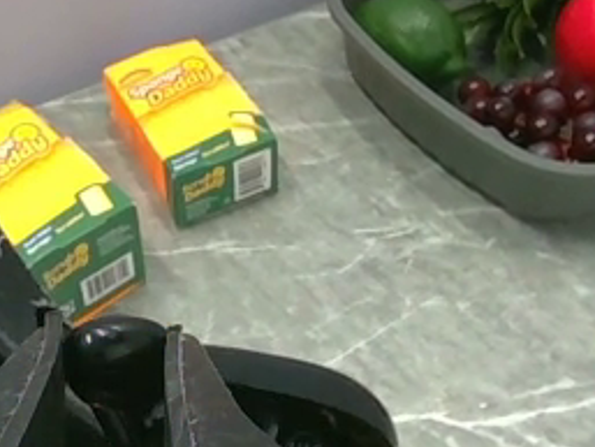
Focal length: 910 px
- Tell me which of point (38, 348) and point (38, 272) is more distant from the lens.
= point (38, 272)
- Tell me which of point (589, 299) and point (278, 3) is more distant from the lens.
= point (278, 3)
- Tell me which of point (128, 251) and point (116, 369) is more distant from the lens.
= point (128, 251)
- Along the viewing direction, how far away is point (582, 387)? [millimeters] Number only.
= 504
